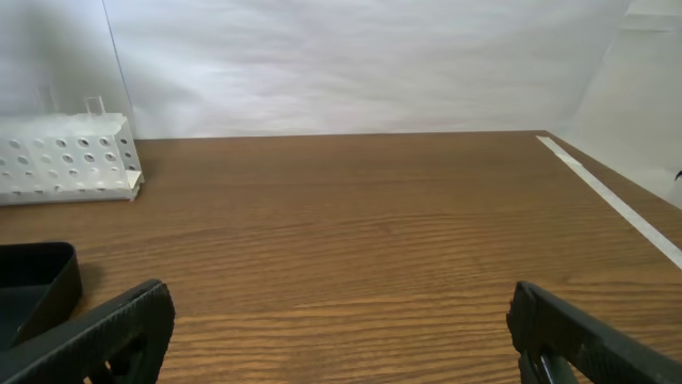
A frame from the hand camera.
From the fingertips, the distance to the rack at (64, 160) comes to 436 mm.
